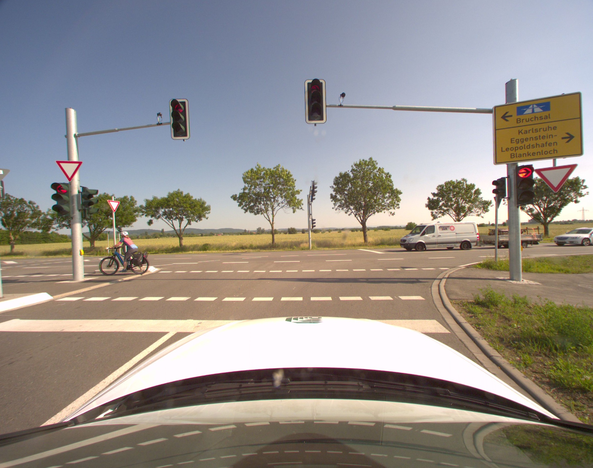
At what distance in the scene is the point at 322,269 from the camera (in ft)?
30.9

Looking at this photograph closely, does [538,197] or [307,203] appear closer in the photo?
[307,203]

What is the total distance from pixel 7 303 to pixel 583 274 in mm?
16511

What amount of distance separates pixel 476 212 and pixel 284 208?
28.3m

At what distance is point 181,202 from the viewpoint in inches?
1251

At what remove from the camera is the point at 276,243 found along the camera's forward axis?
35.3m

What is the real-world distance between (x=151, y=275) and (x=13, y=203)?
154 feet

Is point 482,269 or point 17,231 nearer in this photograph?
point 482,269

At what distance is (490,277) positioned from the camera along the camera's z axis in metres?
7.11

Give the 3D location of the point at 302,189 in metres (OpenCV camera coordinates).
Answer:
(0.22, -6.42, 33.58)

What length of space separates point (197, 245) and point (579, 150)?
40.8 m

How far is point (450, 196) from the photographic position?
3301 cm

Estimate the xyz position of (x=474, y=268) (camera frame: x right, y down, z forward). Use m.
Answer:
(7.02, 1.41, 8.94)

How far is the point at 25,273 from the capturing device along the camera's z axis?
10.5 meters

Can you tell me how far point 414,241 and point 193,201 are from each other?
30.8 m

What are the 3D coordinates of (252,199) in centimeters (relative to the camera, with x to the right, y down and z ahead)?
(-695, -473, 3175)

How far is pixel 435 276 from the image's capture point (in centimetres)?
737

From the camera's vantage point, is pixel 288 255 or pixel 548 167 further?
pixel 288 255

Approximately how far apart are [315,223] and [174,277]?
60.1 feet

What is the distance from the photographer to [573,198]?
1306 inches

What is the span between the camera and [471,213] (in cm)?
3368

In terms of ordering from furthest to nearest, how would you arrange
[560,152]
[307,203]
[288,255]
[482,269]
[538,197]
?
[538,197]
[307,203]
[288,255]
[482,269]
[560,152]

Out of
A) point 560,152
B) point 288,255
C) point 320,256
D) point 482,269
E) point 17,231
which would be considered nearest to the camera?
point 560,152
